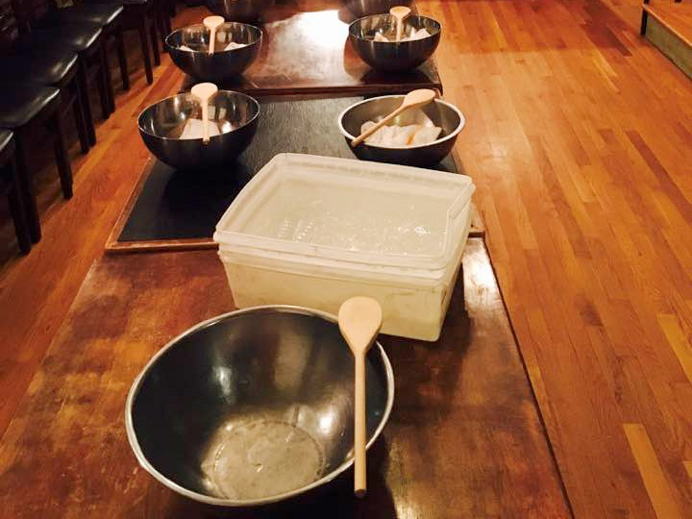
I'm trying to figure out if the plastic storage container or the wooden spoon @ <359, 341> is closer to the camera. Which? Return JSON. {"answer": "wooden spoon"}
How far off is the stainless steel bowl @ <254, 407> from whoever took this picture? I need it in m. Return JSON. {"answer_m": 1.63}
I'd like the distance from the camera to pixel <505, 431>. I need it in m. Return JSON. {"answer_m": 1.61}
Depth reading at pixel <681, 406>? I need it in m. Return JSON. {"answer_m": 2.60}
